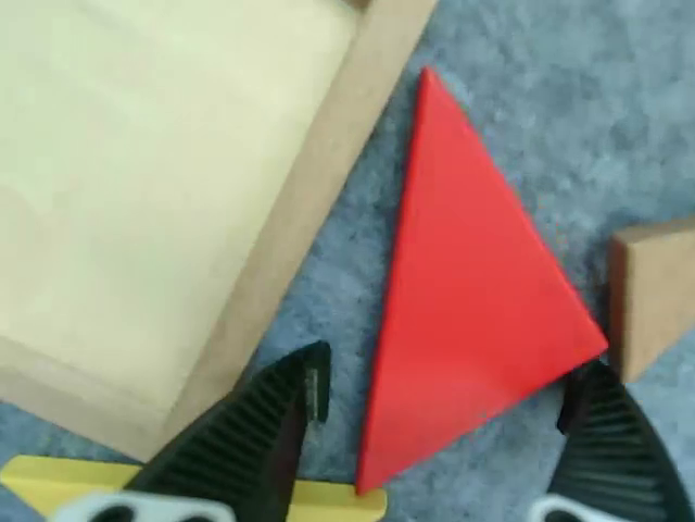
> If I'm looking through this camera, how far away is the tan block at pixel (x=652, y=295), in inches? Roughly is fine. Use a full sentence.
The tan block at pixel (x=652, y=295) is at a depth of 4 inches.
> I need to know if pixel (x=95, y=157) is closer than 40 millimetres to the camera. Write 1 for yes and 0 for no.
0
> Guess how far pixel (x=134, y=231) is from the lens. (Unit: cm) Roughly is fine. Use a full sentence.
The range from the camera to pixel (x=134, y=231) is 10 centimetres.
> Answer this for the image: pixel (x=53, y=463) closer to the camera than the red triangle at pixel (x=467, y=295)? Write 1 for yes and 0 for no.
0
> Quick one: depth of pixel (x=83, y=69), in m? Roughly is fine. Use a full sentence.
From the lens, pixel (x=83, y=69) is about 0.09 metres away.
